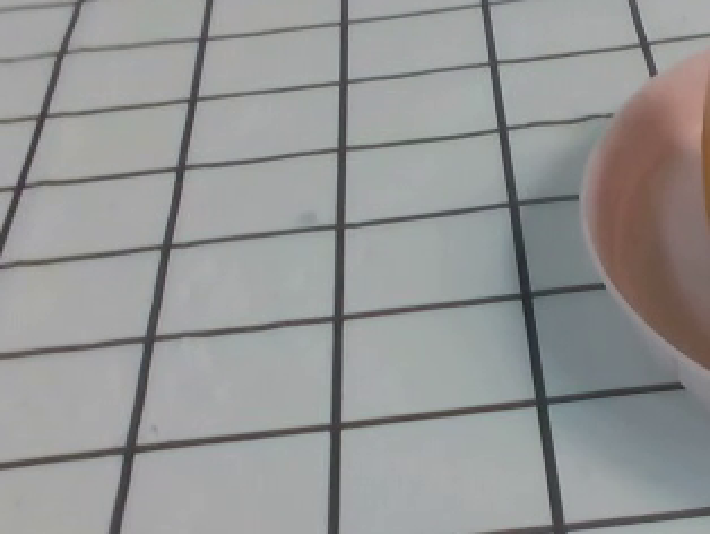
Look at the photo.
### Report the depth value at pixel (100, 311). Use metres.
Somewhere near 0.371 m.

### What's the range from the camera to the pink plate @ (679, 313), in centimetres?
Roughly 32.7 cm from the viewpoint.

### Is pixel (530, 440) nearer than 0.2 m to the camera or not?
nope

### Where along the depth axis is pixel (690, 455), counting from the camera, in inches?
The camera is 11.6 in from pixel (690, 455).

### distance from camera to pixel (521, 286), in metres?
I'd say 0.351 m.

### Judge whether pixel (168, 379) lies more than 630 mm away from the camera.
nope

